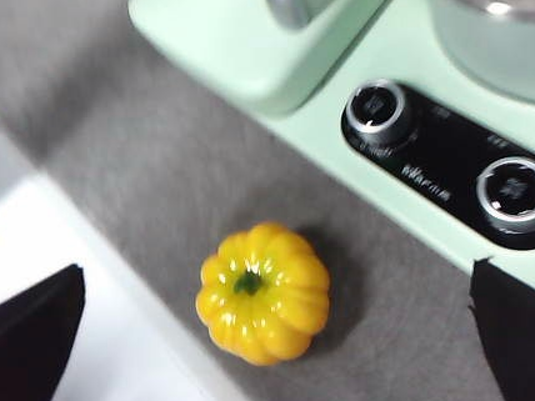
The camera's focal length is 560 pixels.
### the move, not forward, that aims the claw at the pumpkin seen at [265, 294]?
left by 0.3 inches, down by 4.8 inches

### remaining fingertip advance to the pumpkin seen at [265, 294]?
about 6.4 inches

